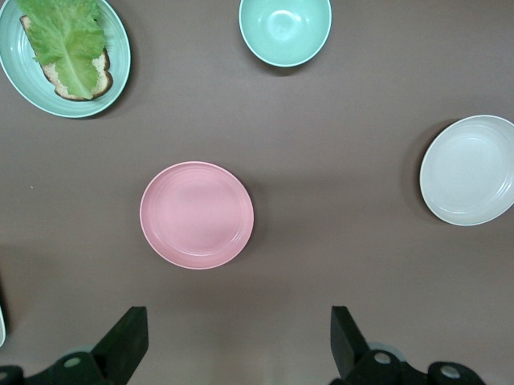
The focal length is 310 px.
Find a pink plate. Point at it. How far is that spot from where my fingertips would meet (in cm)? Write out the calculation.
Where the fingertips would meet: at (239, 313), depth ≈ 16.4 cm
Pink plate: at (197, 210), depth ≈ 56.2 cm
Ahead = object depth - fingertip depth = 56.2 - 16.4 = 39.8 cm
Right of the fingertips ≈ -10.2 cm
Down from the fingertips ≈ -3.6 cm
Straight-line distance = sqrt(ahead^2 + right^2 + down^2) = sqrt(39.8^2 + (-10.2)^2 + (-3.6)^2) = 41.2 cm
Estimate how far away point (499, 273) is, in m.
0.61
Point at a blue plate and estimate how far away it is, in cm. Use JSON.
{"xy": [24, 72], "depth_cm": 48.6}
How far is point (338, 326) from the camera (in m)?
0.13
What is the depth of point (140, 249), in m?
0.58
